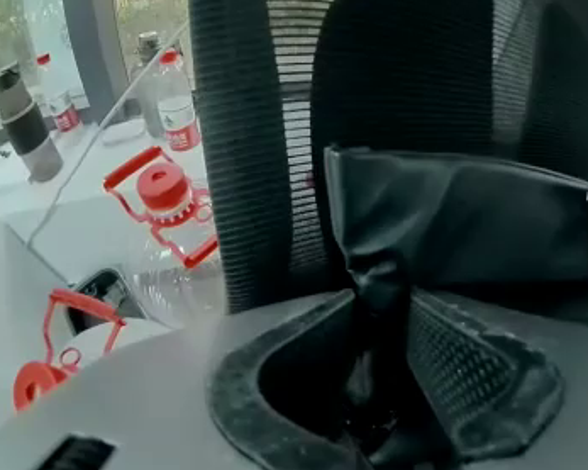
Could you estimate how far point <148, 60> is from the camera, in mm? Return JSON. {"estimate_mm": 438}
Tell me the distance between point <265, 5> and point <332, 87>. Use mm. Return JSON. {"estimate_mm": 51}
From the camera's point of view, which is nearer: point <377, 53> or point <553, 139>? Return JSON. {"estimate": "point <377, 53>"}
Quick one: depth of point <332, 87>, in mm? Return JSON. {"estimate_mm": 111}
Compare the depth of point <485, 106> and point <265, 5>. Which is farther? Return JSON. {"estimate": "point <485, 106>"}
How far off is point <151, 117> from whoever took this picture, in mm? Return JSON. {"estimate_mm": 523}
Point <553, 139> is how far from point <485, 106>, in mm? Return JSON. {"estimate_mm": 102}
